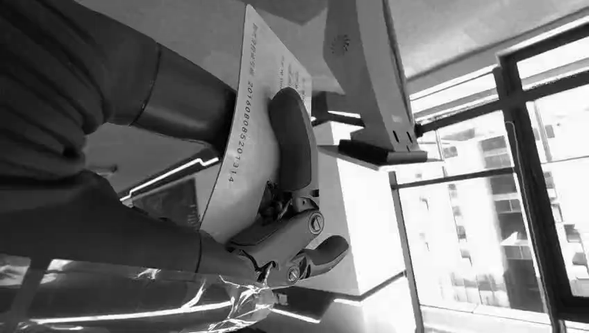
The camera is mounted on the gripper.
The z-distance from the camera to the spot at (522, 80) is 2.99 metres.
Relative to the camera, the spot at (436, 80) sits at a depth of 3.18 metres.
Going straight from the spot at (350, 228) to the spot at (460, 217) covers 1.33 metres.
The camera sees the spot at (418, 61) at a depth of 2.90 metres.
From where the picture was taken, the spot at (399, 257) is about 3.56 metres away.
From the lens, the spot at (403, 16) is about 2.10 metres away.
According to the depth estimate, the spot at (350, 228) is 3.06 metres from the camera.
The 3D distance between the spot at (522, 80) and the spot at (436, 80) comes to 0.81 metres.
